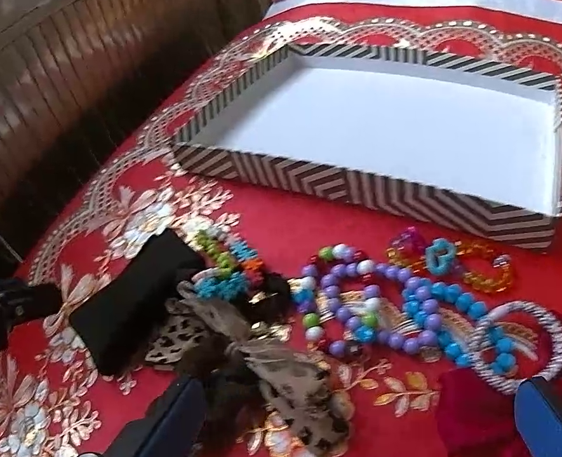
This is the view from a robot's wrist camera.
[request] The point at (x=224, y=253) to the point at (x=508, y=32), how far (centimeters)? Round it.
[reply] approx 44cm
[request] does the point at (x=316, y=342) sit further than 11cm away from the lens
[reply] yes
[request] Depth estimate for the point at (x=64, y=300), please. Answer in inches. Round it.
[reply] Estimated at 12in.
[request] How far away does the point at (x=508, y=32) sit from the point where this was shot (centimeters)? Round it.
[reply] The point at (x=508, y=32) sits about 40cm away.
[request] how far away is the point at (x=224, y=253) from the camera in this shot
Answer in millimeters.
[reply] Maybe 276mm.
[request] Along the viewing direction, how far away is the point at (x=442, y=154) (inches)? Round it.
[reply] It's roughly 12in from the lens.
